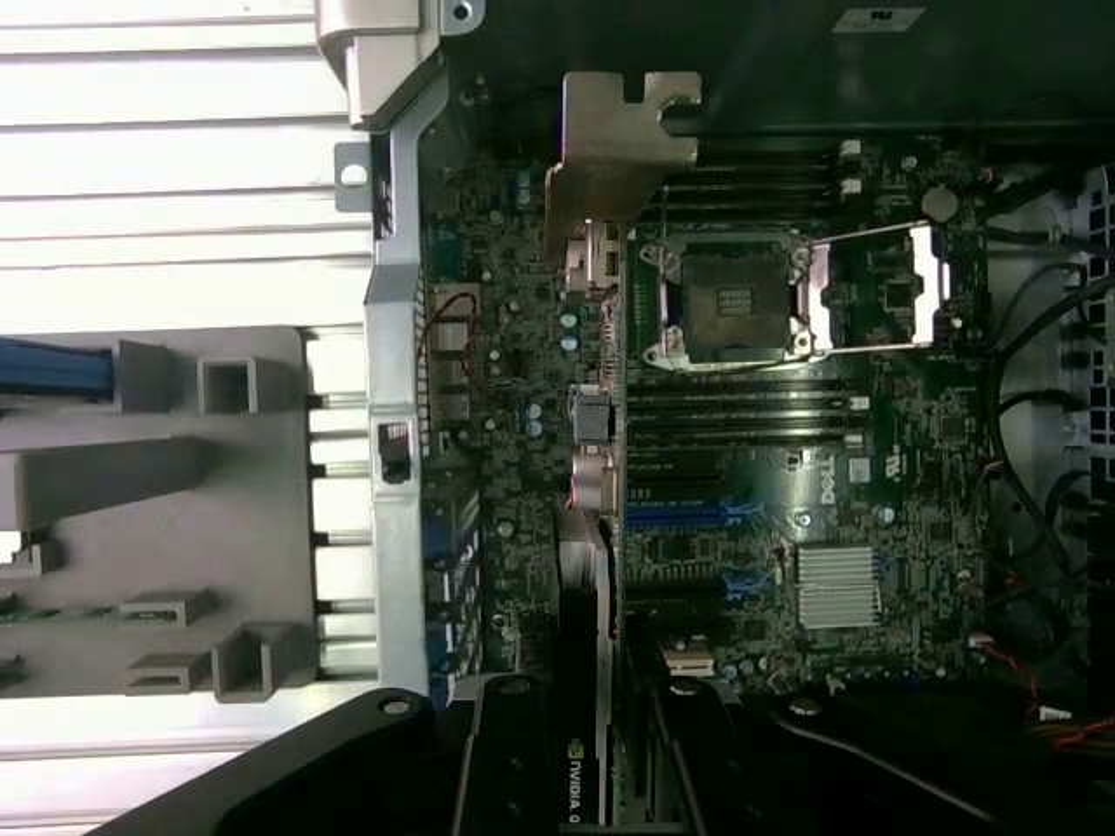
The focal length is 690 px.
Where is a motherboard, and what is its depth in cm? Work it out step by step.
Pixel: (798, 465)
Opposite edges: (699, 165), (721, 679)
Apparent size = sqrt((721 - 699)^2 + (679 - 165)^2) = 514 px
Real size: about 28.1 cm
Distance from the camera = focal length * real size / apparent size = 690 * 28.1 / 514 = 37.7 cm
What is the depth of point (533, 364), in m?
0.376
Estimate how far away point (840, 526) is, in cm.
38.0
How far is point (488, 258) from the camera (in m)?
0.374
